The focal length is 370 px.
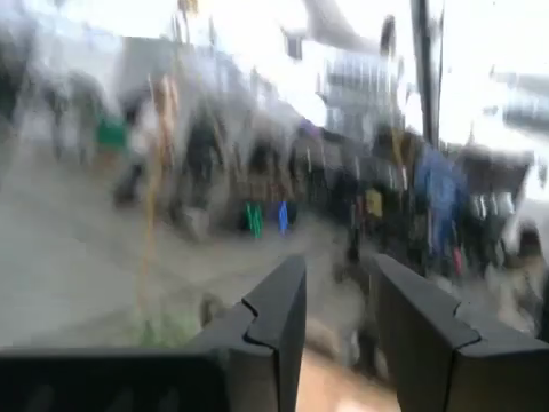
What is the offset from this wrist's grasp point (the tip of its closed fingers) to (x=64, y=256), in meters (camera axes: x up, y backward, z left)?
(-0.387, -2.976, 1.678)

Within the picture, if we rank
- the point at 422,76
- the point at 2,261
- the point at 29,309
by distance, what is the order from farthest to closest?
the point at 422,76
the point at 2,261
the point at 29,309

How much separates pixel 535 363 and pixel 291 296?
4.7cm

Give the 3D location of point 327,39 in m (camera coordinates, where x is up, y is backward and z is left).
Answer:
(1.594, -3.517, -0.515)

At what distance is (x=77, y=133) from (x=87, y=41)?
92.5 cm

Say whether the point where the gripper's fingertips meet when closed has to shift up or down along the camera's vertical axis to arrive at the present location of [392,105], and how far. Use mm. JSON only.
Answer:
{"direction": "up", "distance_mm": 983}

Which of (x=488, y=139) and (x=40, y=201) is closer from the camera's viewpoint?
(x=488, y=139)

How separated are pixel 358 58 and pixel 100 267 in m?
2.925

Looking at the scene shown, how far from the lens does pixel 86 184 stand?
13.760 feet

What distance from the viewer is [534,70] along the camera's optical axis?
2918 mm

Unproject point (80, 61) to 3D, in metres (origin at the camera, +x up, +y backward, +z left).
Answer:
(1.465, -3.928, 1.951)

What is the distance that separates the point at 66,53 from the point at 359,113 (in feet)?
9.884

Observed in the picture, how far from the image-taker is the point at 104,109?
4.007m

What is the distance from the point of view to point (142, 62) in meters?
3.859

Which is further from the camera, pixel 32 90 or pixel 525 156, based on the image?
pixel 32 90

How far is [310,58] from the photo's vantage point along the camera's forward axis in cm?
360.5

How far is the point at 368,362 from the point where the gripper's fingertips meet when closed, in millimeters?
992

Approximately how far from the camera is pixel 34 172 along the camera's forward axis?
412.0cm

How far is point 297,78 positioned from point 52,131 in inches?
104.00

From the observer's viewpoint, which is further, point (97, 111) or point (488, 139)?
point (97, 111)

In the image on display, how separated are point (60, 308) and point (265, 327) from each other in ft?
9.377

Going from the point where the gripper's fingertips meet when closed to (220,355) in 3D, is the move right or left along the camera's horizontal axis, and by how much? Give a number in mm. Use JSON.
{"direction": "left", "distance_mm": 25}

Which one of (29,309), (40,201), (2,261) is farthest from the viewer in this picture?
(40,201)

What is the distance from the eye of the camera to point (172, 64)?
382.9 centimetres

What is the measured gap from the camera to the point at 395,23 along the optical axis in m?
3.359

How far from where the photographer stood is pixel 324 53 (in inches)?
140.12

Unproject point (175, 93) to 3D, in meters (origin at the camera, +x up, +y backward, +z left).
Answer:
(1.147, -3.881, 0.996)
